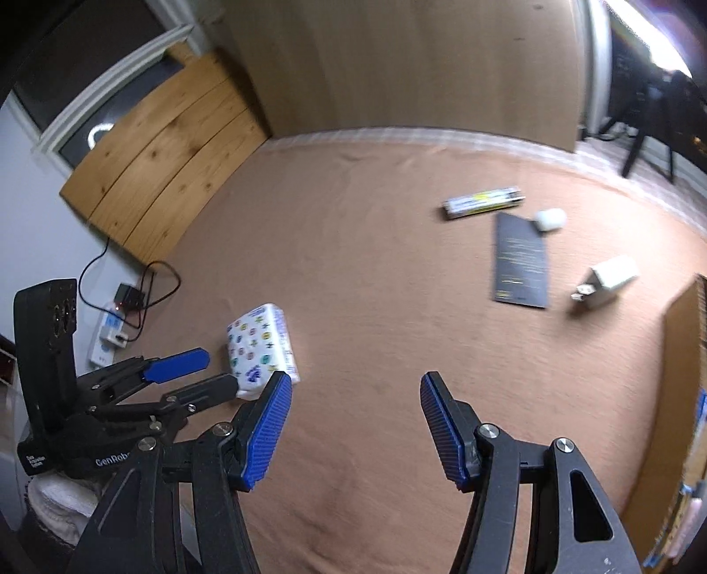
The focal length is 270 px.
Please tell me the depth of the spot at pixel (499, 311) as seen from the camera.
I'd say 193 millimetres.
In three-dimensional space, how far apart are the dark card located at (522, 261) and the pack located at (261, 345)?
Roughly 235 millimetres.
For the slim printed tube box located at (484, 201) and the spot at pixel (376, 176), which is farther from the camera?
That's the spot at pixel (376, 176).
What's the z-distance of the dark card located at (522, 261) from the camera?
Close to 203 millimetres.
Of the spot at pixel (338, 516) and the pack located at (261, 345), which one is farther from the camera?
The more distant is the pack located at (261, 345).
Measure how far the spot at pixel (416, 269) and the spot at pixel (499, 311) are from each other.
It comes to 81 millimetres.
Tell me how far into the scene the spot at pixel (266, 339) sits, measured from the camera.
219 millimetres.
